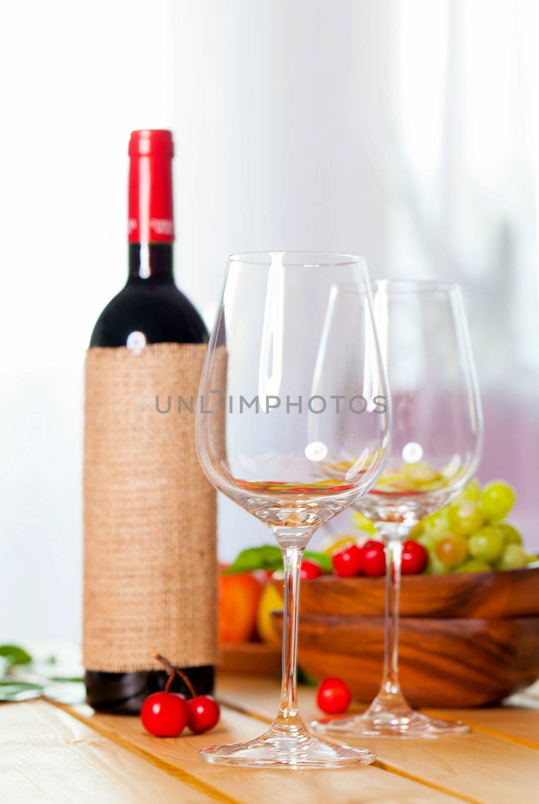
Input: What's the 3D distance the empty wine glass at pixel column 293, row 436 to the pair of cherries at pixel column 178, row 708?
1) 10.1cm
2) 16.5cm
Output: 2
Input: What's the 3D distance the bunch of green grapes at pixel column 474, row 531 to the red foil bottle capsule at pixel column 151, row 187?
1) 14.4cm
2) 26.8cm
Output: 2
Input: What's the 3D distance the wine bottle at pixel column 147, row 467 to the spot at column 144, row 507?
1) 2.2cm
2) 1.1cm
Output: 1
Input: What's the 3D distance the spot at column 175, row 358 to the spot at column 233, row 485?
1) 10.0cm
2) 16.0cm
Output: 2
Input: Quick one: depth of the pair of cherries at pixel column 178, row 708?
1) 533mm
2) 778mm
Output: 2
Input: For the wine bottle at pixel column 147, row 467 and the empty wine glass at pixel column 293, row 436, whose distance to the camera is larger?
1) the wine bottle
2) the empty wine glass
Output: 1
